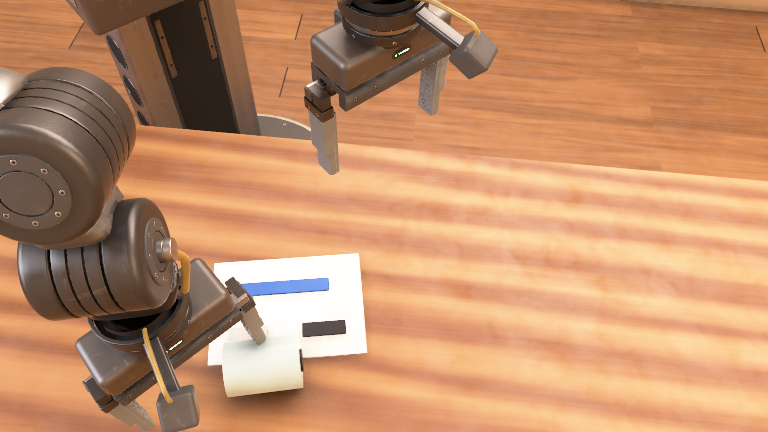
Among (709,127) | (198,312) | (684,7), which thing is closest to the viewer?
(198,312)

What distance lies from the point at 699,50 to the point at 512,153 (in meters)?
0.794

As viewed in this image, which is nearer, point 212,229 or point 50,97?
point 50,97

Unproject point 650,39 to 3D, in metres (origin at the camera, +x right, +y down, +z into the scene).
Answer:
(0.868, -0.575, 2.110)

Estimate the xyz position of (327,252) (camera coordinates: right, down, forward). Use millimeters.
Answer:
(-64, 41, 728)

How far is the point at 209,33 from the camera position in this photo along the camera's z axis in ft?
3.745

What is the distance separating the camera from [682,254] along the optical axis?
2.416 ft

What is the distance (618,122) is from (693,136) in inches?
8.37

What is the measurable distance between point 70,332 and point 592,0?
2.059 metres

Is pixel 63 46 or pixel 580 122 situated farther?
pixel 63 46

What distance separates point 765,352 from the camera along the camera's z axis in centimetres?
66.9

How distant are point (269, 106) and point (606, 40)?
1.106m

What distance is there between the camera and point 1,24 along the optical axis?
6.847ft

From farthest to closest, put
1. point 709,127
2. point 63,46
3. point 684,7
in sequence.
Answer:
point 684,7, point 63,46, point 709,127

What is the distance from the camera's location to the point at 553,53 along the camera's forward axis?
206.0 cm

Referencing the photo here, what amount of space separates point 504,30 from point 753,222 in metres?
1.490

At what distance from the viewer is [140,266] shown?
382mm

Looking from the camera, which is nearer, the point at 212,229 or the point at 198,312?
the point at 198,312

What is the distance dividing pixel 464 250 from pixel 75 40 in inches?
70.70

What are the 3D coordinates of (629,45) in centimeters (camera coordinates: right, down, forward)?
(79.2, -55.0, 209.0)

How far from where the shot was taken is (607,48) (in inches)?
81.88

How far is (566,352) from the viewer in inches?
26.15

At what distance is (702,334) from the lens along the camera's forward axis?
679mm
